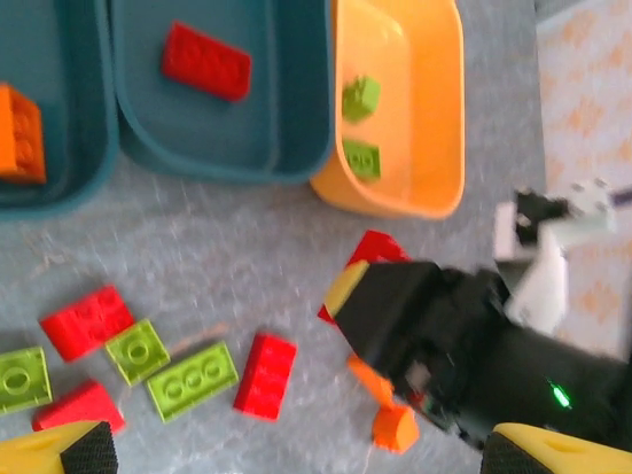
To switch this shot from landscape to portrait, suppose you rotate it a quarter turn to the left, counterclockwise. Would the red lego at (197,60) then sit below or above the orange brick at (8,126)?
above
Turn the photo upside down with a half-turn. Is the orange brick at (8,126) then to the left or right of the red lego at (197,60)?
right
